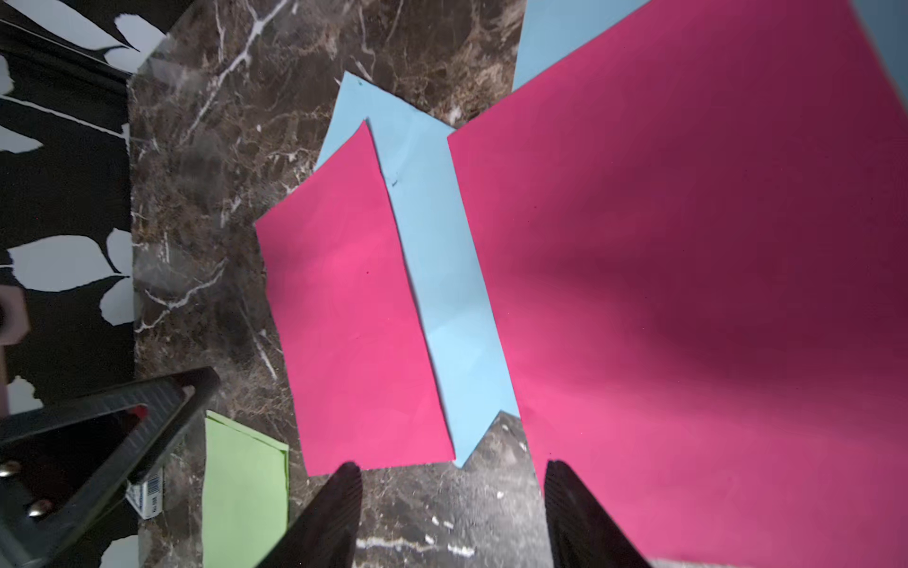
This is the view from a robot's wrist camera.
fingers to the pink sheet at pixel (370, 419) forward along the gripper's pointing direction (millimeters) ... 95
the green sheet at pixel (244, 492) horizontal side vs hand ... left
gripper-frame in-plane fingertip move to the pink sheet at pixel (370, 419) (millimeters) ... 55 left; 82 down
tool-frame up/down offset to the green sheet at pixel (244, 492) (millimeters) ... 205 down
